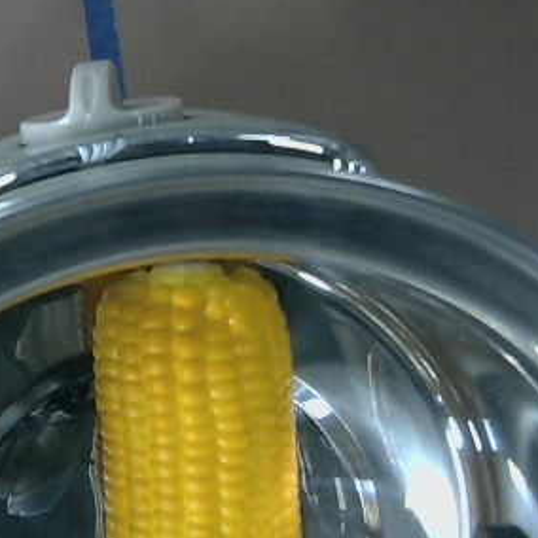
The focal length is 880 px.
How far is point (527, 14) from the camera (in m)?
0.303
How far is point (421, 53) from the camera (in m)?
0.300
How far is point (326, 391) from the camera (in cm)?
25.5
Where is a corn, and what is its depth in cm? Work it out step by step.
Pixel: (196, 404)
Endpoints: (103, 484), (296, 473)
Apparent size = √((296 - 103)² + (484 - 473)²) = 193 px
Physical size ≈ 4.9 cm
Distance = focal length · physical size / apparent size = 880 · 4.9 / 193 = 22.3 cm
